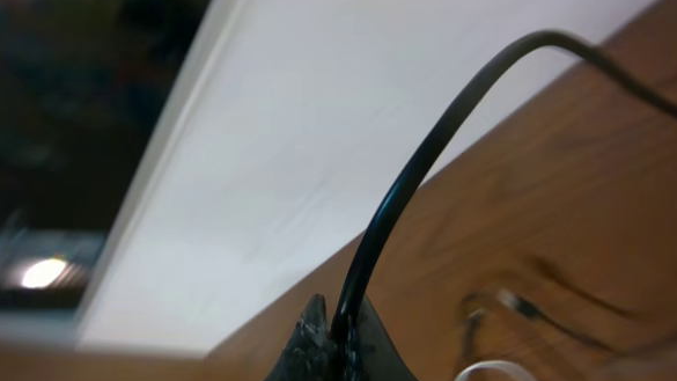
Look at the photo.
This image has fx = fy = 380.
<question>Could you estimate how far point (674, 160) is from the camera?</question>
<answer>13.7 in</answer>
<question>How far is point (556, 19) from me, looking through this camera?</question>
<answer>15.8 in</answer>
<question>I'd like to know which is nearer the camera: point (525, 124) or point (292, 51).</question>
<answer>Point (292, 51)</answer>
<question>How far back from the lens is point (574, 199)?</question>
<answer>16.1 in</answer>
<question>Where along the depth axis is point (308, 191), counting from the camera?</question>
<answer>23.4 in</answer>
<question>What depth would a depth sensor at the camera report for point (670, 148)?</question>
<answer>13.9 in</answer>
